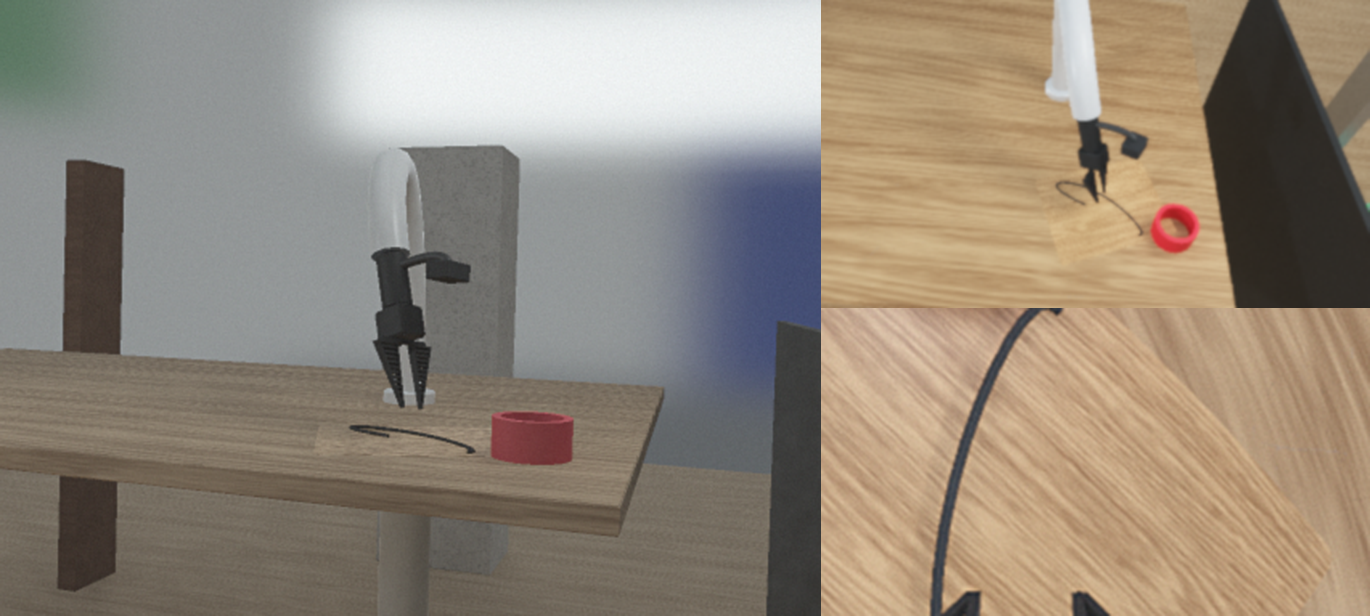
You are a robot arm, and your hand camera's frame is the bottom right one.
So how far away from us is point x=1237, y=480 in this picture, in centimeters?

About 23 cm

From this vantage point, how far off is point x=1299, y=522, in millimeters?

About 238 mm

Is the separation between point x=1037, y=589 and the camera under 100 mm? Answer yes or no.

No

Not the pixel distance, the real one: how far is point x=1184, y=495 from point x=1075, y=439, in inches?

About 2 in

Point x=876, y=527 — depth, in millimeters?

About 188 mm

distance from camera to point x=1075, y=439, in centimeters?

About 21 cm

